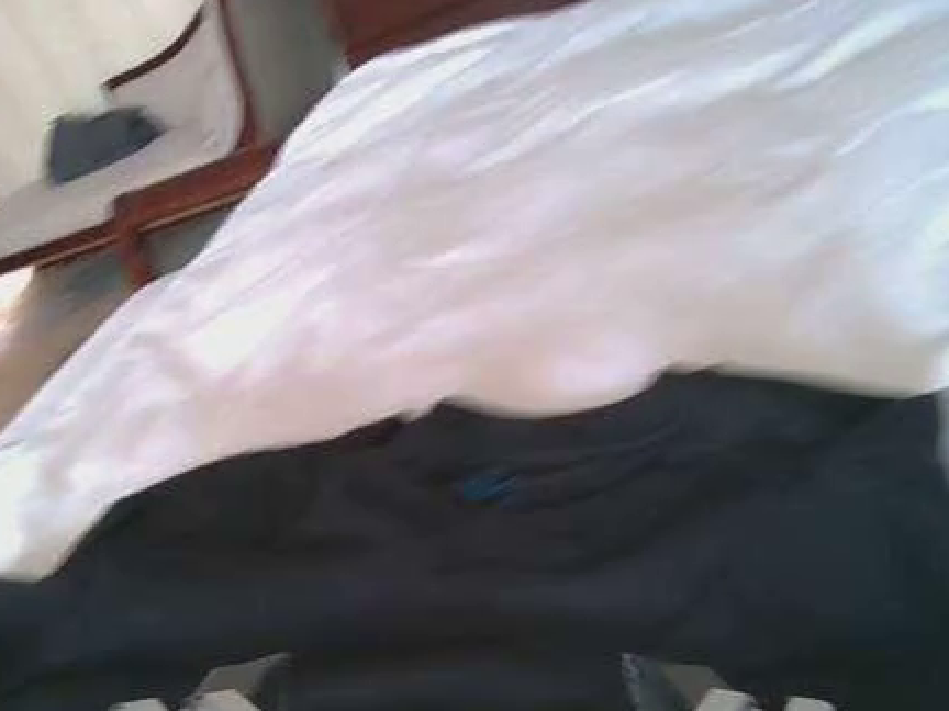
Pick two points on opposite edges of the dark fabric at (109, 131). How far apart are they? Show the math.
Real size ≈ 44.7 cm
Opposite edges: (47, 155), (150, 117)
Apparent size = √((150 − 47)² + (155 − 117)²) = 110 px
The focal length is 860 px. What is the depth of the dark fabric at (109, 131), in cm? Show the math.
Depth = focal length × real size / apparent size = 860 × 44.7 / 110 = 349.5 cm
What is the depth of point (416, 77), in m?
1.187
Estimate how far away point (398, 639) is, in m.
0.372
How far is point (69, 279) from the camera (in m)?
3.803
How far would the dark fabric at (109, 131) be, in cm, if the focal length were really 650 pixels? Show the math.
Depth = focal length × real size / apparent size = 650 × 44.7 / 110 = 264.1 cm
